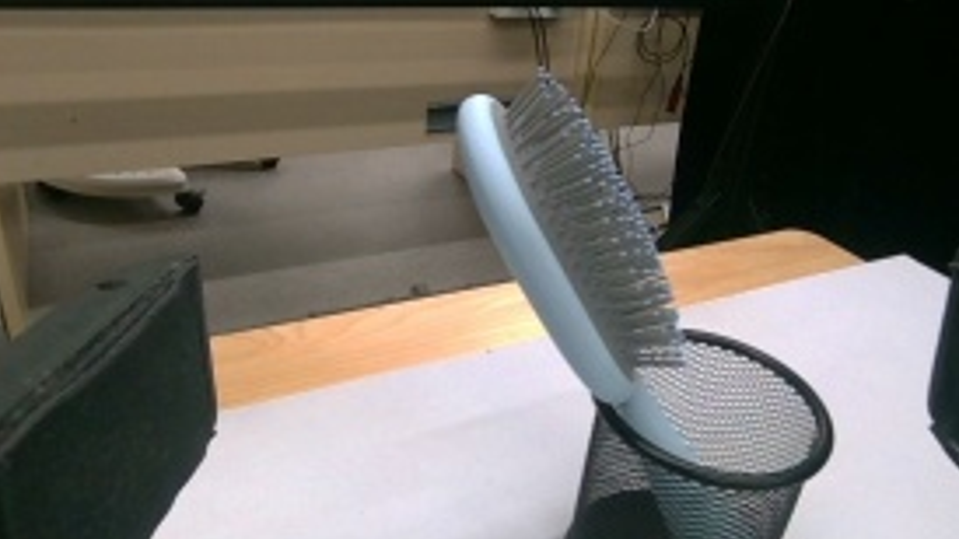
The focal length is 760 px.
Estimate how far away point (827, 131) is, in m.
1.53
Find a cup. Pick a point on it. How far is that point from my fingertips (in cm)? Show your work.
Where the fingertips would meet: at (556, 285), depth ≈ 11.4 cm
Cup: at (750, 418), depth ≈ 31.2 cm
Ahead = object depth - fingertip depth = 31.2 - 11.4 = 19.8 cm
Right of the fingertips ≈ 9.7 cm
Down from the fingertips ≈ 6.8 cm
Total distance = √(ahead² + right² + down²) = √(19.8² + 9.7² + 6.8²) = 23.1 cm
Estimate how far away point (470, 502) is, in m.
0.35
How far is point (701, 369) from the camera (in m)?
0.32
